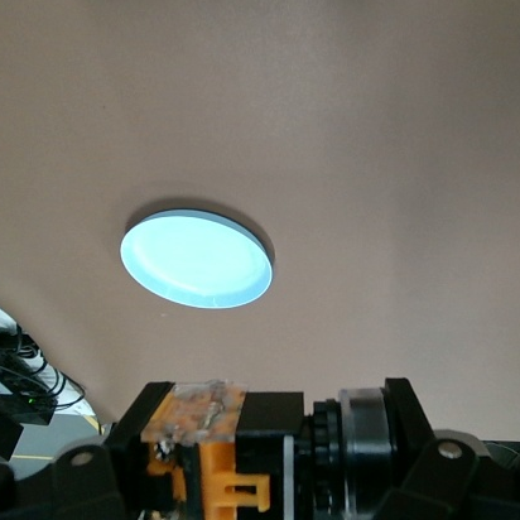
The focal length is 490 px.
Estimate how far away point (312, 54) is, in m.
0.401
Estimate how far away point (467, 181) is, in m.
0.492
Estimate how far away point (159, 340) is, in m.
0.787
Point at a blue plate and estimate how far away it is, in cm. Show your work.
Position in the image: (196, 259)
Opposite edges: (122, 244), (272, 274)
Apparent size = √((272 − 122)² + (274 − 244)²) = 153 px
Actual size ≈ 18.5 cm
Distance = focal length × actual size ÷ apparent size = 490 × 18.5 ÷ 153 = 59.2 cm
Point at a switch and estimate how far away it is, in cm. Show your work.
Position in the image: (212, 446)
Opposite edges: (201, 481), (269, 478)
Apparent size = √((269 − 201)² + (481 − 478)²) = 68 px
Actual size ≈ 1.6 cm
Distance = focal length × actual size ÷ apparent size = 490 × 1.6 ÷ 68 = 11.5 cm
